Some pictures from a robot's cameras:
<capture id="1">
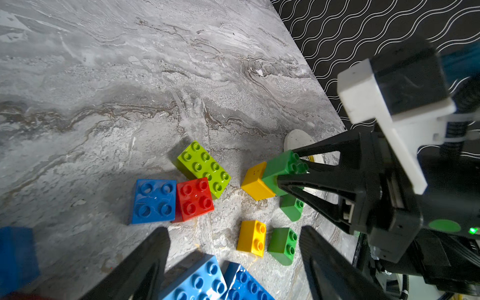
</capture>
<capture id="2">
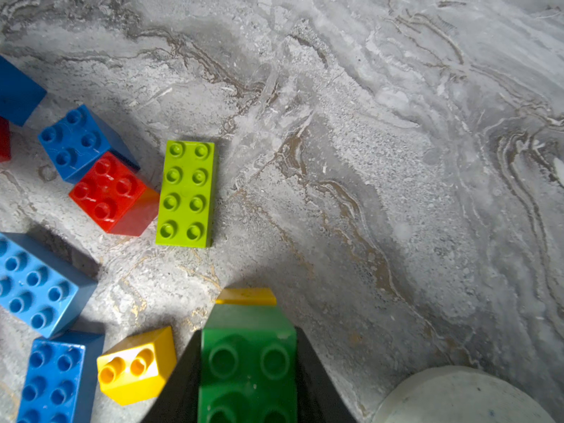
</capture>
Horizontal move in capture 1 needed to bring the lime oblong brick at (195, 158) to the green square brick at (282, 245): right.
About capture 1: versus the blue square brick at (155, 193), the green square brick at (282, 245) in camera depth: farther
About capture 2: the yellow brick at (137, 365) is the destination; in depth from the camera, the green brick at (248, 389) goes farther
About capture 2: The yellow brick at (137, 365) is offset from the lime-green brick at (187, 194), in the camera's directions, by 2 centimeters left, 9 centimeters down and 2 centimeters back.
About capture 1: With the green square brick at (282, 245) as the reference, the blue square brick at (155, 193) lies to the left in the picture.
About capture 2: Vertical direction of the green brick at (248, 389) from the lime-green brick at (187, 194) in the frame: down
